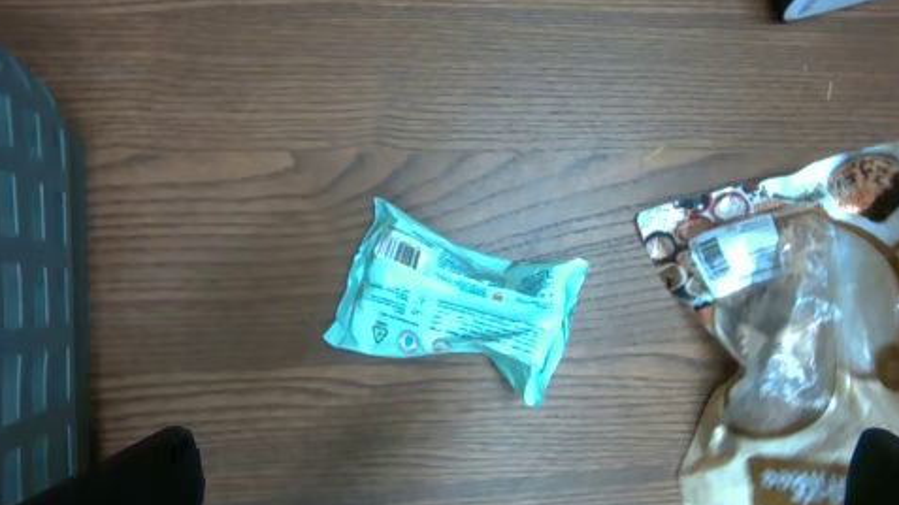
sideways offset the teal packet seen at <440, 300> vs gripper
4.0 centimeters left

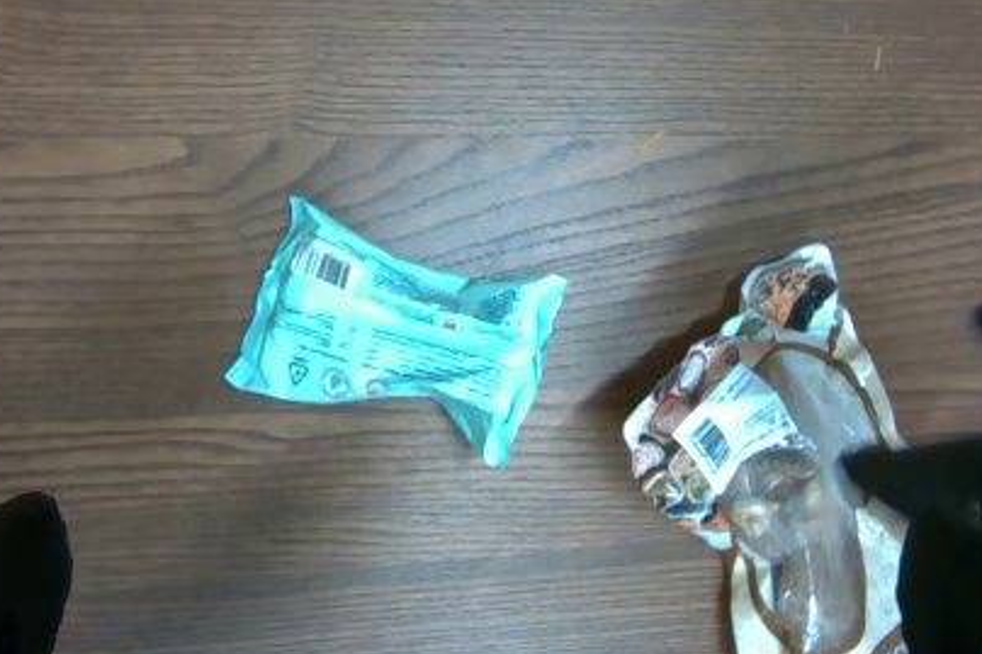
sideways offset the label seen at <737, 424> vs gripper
10.7 centimeters right

